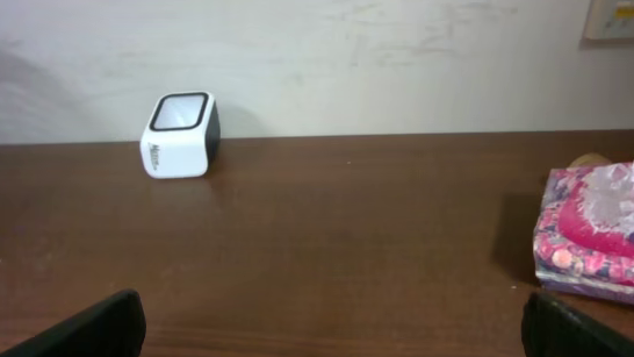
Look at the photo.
### Looking at the image, how far left or right of the fingertips is the pink package in mm?
About 216 millimetres to the right.

### The pink package — how far ahead of the fingertips along the approach axis in mm?
Still 167 millimetres.

